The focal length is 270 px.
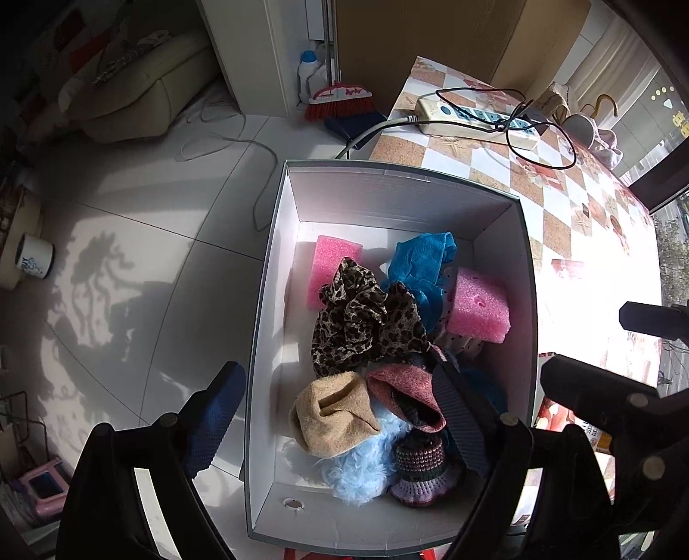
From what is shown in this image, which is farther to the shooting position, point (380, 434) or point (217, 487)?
point (217, 487)

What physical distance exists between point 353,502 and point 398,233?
0.878ft

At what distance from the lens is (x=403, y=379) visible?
0.580 feet

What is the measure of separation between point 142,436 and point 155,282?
1.006 m

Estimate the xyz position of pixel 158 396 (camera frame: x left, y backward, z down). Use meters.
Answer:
(0.655, -0.753, 0.375)

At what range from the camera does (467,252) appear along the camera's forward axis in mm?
269

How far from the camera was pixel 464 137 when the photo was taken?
0.305 m

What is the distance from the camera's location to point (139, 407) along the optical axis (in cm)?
74.1

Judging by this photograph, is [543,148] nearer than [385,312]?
No

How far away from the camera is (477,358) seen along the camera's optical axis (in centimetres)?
23.1

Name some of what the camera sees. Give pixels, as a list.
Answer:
- box (276, 302)

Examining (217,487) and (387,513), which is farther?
(217,487)

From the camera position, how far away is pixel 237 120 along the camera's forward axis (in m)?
0.994

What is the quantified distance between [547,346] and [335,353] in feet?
0.873

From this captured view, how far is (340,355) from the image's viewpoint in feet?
0.679

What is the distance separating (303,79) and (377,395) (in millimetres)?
1224

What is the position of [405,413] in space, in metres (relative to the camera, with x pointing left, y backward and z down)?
(-0.047, -0.170, 0.084)

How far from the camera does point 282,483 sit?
0.694ft
